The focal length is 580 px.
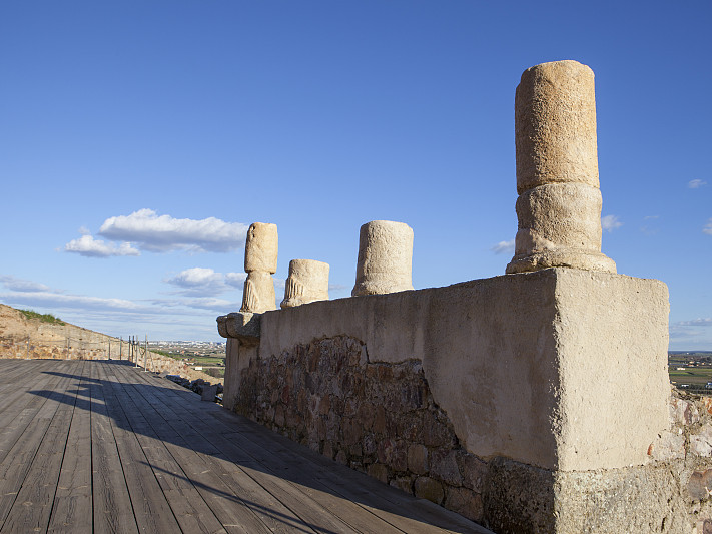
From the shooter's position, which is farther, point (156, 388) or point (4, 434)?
point (156, 388)

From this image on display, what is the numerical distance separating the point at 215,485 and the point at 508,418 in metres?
1.92

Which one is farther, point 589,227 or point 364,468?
point 364,468

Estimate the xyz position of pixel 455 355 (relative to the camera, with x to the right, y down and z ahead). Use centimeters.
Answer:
(54, 48, 315)

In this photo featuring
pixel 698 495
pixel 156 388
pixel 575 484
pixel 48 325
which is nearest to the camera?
pixel 575 484

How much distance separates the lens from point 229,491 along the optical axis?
345 centimetres

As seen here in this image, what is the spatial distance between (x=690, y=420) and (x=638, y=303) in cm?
78

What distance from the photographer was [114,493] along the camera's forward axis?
3.40 metres

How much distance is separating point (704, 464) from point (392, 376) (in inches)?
69.8

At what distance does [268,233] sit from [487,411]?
556 cm

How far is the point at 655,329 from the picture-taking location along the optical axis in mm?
2694

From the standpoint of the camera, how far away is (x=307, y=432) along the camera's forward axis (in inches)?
196

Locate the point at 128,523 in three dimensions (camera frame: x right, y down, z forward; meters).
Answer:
(-1.12, 1.27, 2.88)

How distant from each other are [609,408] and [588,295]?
0.51m

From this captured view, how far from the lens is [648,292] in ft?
8.76

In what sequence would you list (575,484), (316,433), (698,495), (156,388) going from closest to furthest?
1. (575,484)
2. (698,495)
3. (316,433)
4. (156,388)

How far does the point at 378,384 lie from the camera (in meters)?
3.92

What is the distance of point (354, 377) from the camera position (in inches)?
167

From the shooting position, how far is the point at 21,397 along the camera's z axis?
8.27 m

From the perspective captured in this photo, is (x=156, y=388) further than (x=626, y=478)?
Yes

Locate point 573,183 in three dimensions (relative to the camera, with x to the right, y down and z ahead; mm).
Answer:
(1134, -433, 3024)

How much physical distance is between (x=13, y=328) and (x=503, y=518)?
22.8 m

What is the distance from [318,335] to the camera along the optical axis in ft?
16.4
